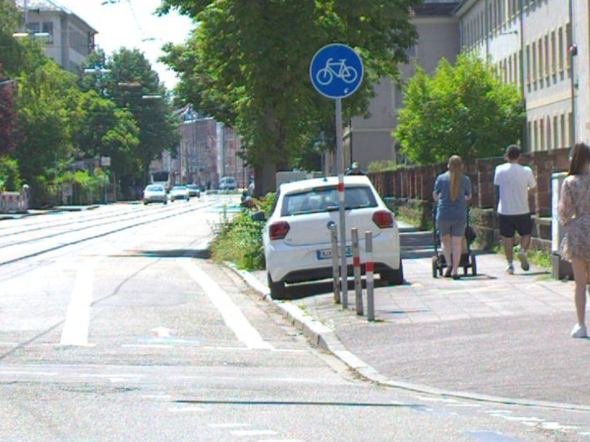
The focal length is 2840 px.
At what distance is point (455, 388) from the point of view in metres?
21.3

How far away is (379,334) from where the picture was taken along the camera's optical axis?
27209mm

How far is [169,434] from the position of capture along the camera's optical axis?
17.0 meters

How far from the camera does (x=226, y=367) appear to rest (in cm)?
2344

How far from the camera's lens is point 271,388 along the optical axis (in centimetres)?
2115

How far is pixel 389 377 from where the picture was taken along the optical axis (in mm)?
22911

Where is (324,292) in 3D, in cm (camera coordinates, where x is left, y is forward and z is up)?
(-37, 3623, -91)

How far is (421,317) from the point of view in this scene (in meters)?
28.8

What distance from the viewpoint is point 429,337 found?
26.7m

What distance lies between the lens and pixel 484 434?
55.8 feet
